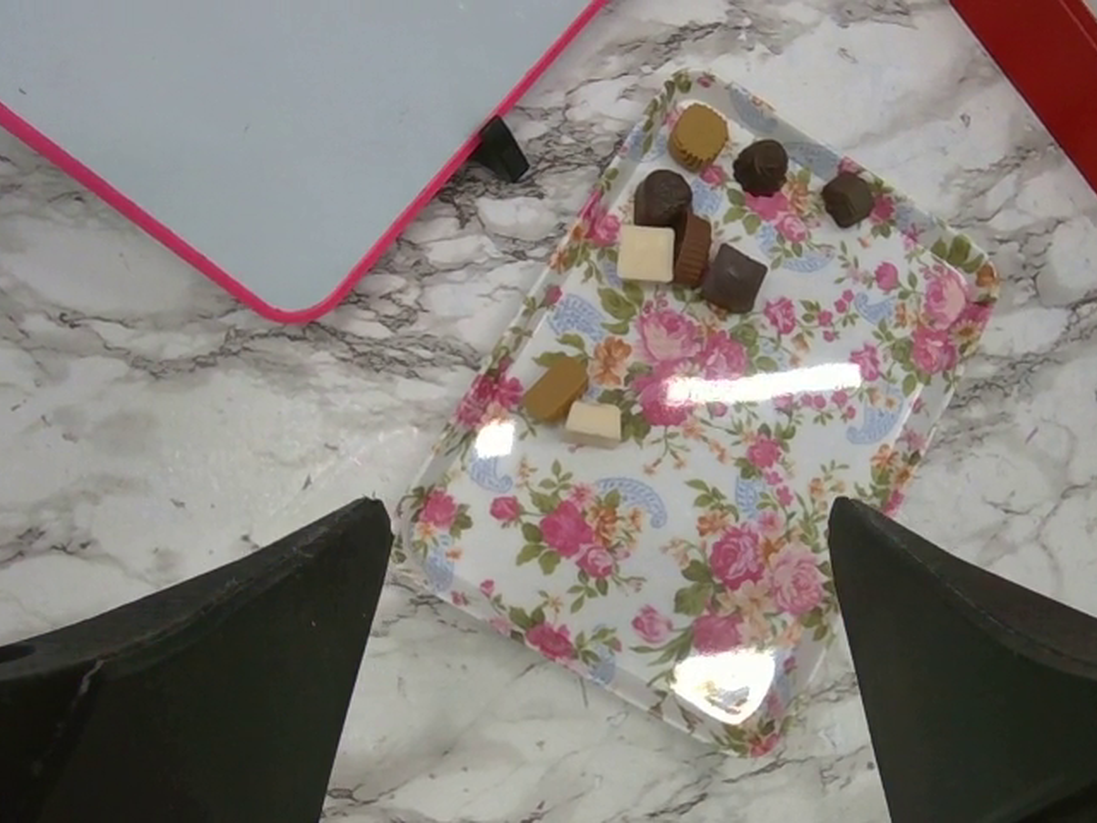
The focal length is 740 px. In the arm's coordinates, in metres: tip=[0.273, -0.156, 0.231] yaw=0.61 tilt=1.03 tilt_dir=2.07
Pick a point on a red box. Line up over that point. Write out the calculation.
Red box: at (1046, 42)
Where the gripper would land: (543, 523)
Error right in the picture ≈ 0.268 m
Error up in the picture ≈ 0.260 m
Picture right, in the arm's axes = (cos(yaw), sin(yaw)) = (cos(0.61), sin(0.61)) = (0.820, 0.573)
Picture up, in the arm's axes = (-sin(yaw), cos(yaw)) = (-0.573, 0.820)
Move = error right × picture right + error up × picture up = 0.268 × (0.820, 0.573) + 0.260 × (-0.573, 0.820) = (0.071, 0.367) m
New position = tip + move = (0.273, -0.156) + (0.071, 0.367) = (0.344, 0.211) m
Length of the move = √(0.071² + 0.367²) = 0.374 m
Lined up already (within 0.02 m)? 0.374 ≥ 0.02, so no
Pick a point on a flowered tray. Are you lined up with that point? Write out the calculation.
Flowered tray: at (633, 556)
Where the gripper would land: (543, 523)
Error right in the picture ≈ 0.044 m
Error up in the picture ≈ -0.016 m
Picture right, in the arm's axes = (cos(yaw), sin(yaw)) = (cos(0.61), sin(0.61)) = (0.820, 0.573)
Picture up, in the arm's axes = (-sin(yaw), cos(yaw)) = (-0.573, 0.820)
Move = error right × picture right + error up × picture up = 0.044 × (0.820, 0.573) + (-0.016) × (-0.573, 0.820) = (0.045, 0.012) m
New position = tip + move = (0.273, -0.156) + (0.045, 0.012) = (0.318, -0.144) m
Length of the move = √(0.045² + 0.012²) = 0.047 m
Lined up (within 0.02 m)? 0.047 ≥ 0.02, so no
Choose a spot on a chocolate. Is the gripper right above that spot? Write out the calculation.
Chocolate: at (760, 170)
Where the gripper would land: (543, 523)
Error right in the picture ≈ 0.107 m
Error up in the picture ≈ 0.179 m
Picture right, in the arm's axes = (cos(yaw), sin(yaw)) = (cos(0.61), sin(0.61)) = (0.820, 0.573)
Picture up, in the arm's axes = (-sin(yaw), cos(yaw)) = (-0.573, 0.820)
Move = error right × picture right + error up × picture up = 0.107 × (0.820, 0.573) + 0.179 × (-0.573, 0.820) = (-0.015, 0.208) m
New position = tip + move = (0.273, -0.156) + (-0.015, 0.208) = (0.258, 0.052) m
Length of the move = √((-0.015)² + 0.208²) = 0.209 m
Lined up (within 0.02 m)? 0.209 ≥ 0.02, so no
